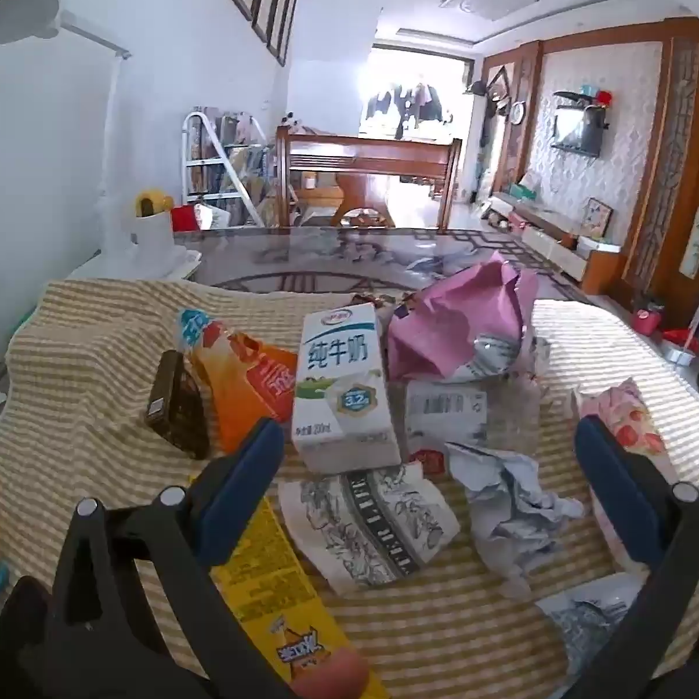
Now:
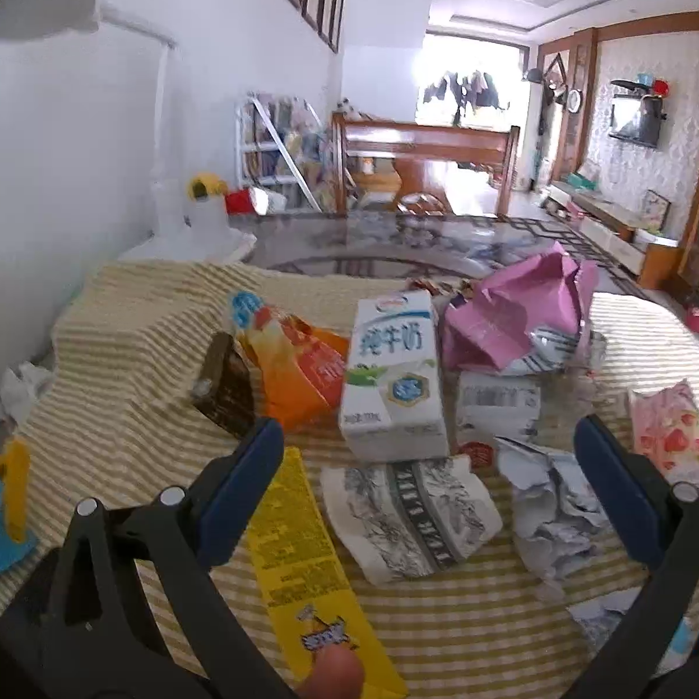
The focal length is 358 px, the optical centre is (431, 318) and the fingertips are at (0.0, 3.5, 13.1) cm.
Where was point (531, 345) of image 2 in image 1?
[474, 352]
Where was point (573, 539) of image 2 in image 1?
[531, 536]
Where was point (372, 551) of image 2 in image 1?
[334, 562]
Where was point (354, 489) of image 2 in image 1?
[310, 501]
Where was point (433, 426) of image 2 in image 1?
[383, 435]
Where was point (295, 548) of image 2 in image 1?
[259, 561]
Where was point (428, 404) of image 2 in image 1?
[377, 413]
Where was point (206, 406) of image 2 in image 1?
[159, 426]
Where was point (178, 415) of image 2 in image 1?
[133, 436]
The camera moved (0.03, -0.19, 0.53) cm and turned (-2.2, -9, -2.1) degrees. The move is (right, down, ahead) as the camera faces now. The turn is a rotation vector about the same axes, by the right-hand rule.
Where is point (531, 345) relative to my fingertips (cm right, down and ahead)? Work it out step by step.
Match in image 1: (474, 352)
Lens distortion: small
Corrected for the turn = (474, 352) rotated by (2.2, 9, 2.1) degrees = (531, 342)
Shift in y = 342 − 345 = -3 px, too small to triangulate
Depth ≈ 21.7 cm
Right of the camera ≈ 6.2 cm
Down from the camera ≈ 1.7 cm
From the fingertips = (right, down, depth) − fingertips = (6.2, 1.7, 21.7) − (0.0, 3.5, 13.1) = (6.2, -1.8, 8.6) cm
If I closed now, would that point be between the fingertips? no
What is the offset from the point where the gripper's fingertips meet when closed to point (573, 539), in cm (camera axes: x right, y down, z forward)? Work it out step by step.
Match in image 1: (531, 536)
Lens distortion: too large to triangulate
Depth ≈ 14.4 cm
Right of the camera ≈ 7.1 cm
Down from the camera ≈ 11.1 cm
From the fingertips = (right, down, depth) − fingertips = (7.1, 11.1, 14.4) − (0.0, 3.5, 13.1) = (7.1, 7.6, 1.3) cm
If I closed now, would that point be between the fingertips? no
